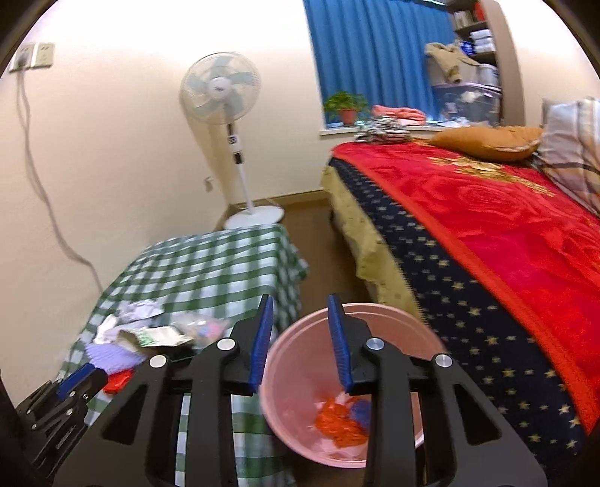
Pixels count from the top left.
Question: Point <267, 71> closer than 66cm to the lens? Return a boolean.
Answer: false

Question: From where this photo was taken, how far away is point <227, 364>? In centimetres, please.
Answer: 7.2

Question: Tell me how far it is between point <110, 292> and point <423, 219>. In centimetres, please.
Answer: 71.2

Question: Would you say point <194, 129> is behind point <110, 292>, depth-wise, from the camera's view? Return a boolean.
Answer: true

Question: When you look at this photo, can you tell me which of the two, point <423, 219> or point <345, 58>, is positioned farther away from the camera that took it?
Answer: point <345, 58>

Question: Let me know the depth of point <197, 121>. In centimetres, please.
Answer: 118.9

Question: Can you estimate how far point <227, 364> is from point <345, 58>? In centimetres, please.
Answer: 241.1

